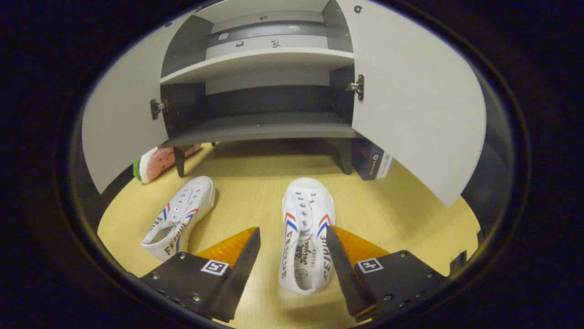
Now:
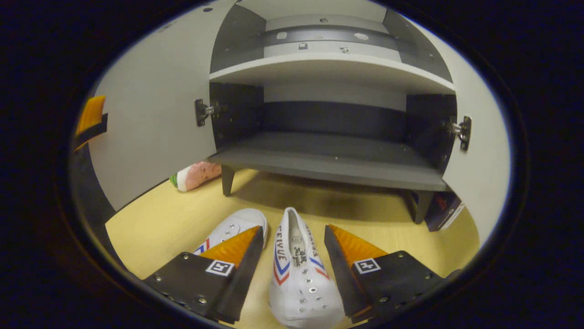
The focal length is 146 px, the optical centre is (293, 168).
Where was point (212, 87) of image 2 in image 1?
[162, 89]
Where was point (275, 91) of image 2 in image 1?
[215, 84]
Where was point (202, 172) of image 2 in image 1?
[159, 162]
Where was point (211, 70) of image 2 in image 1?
[162, 75]
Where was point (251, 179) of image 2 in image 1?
[200, 162]
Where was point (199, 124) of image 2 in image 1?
[153, 118]
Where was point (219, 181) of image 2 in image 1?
[174, 168]
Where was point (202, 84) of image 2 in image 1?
[155, 87]
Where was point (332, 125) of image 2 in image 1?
[265, 106]
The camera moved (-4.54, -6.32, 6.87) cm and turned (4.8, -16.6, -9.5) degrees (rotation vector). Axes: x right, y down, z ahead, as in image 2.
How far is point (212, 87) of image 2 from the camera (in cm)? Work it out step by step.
Match in image 1: (162, 89)
Lens distortion: too large to triangulate
Estimated depth: about 23.3 cm
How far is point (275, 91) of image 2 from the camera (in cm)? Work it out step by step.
Match in image 1: (215, 84)
Lens distortion: too large to triangulate
Estimated depth: about 43.0 cm
